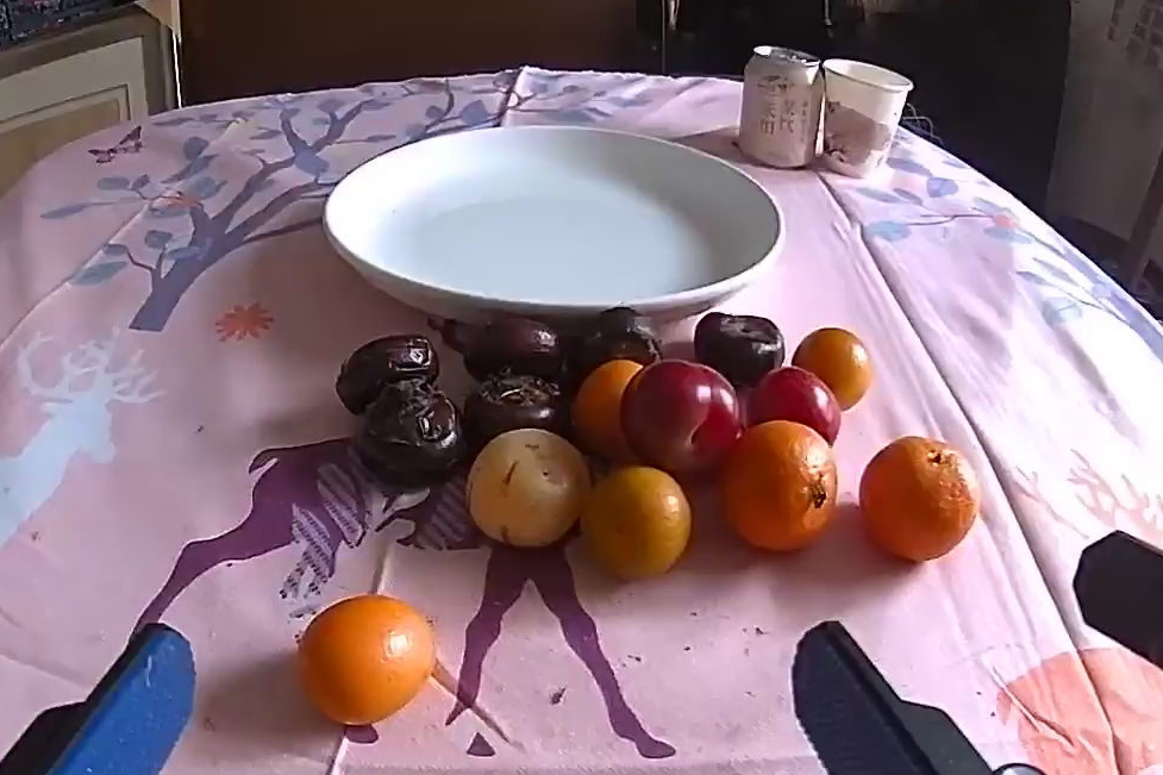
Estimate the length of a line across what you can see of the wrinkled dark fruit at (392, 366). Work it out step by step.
Physical size ~ 4.2 cm
Edge pixels: (336, 388), (435, 350)
Size in pixels = sqrt((435 - 336)**2 + (388 - 350)**2) = 106 px
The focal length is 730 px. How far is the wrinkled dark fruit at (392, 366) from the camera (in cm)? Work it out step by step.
Distance = focal length * physical size / size in pixels = 730 * 4.2 / 106 = 28.9 cm
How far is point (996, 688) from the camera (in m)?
0.19
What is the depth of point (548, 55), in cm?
118.2
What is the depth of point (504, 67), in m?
1.19
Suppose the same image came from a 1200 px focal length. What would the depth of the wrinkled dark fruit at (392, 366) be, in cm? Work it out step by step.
Distance = focal length * physical size / size in pixels = 1200 * 4.2 / 106 = 47.5 cm
